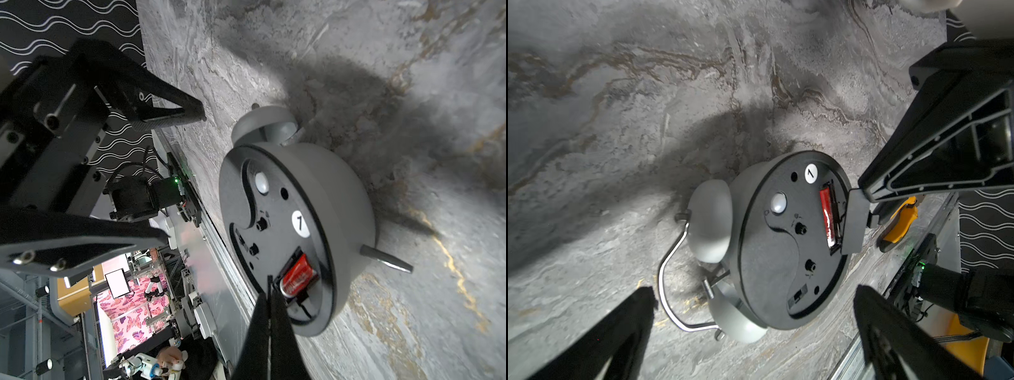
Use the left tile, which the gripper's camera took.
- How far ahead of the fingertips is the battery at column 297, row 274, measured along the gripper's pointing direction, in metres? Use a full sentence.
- The approach-axis offset between the TCP and the battery at column 297, row 274 is 0.024 m.
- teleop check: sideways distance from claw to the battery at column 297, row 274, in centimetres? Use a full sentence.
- To line the gripper up with the battery at column 297, row 274, it needs to move 1.4 cm to the right.
